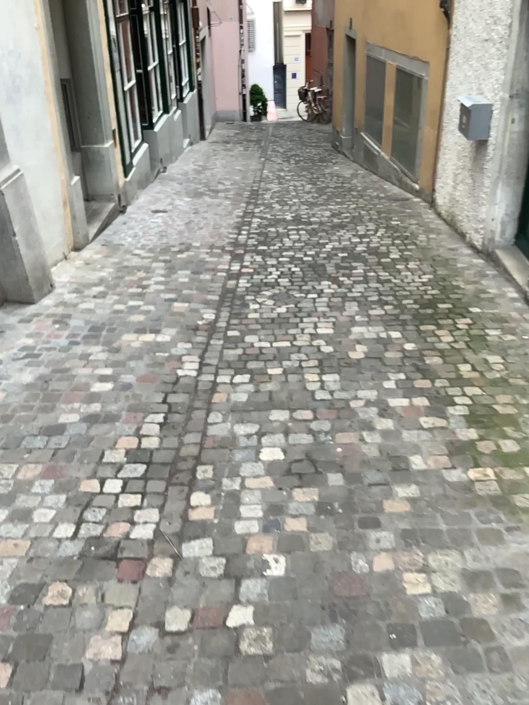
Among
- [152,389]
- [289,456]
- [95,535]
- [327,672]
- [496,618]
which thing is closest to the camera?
[327,672]

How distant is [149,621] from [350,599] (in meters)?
0.60

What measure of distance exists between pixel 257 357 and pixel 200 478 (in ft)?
3.86

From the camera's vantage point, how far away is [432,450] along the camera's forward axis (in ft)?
9.32

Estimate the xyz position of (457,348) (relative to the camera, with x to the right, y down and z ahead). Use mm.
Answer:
(1083, -24, 3817)

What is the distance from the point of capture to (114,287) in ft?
15.9

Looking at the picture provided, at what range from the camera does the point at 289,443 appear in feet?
9.68

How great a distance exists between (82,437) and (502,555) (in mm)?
1766

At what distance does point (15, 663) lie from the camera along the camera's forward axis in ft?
6.31

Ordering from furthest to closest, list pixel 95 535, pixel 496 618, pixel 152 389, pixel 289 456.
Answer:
pixel 152 389 > pixel 289 456 > pixel 95 535 > pixel 496 618

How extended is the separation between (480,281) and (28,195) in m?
3.24

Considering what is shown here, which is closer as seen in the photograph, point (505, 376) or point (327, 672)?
point (327, 672)

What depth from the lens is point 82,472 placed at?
277 centimetres

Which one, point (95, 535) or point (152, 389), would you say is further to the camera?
point (152, 389)

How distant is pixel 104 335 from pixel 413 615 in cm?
261

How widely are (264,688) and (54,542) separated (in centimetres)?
93

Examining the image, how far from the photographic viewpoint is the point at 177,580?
2217 mm

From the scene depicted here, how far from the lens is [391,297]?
184 inches

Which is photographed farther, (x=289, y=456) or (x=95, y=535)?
(x=289, y=456)

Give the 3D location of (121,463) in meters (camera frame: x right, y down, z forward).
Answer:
(-0.59, 0.45, 2.84)

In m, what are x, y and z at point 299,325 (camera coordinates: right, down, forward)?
(0.21, -0.16, 4.21)

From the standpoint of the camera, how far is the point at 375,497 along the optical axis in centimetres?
256

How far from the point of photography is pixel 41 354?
3.81 meters
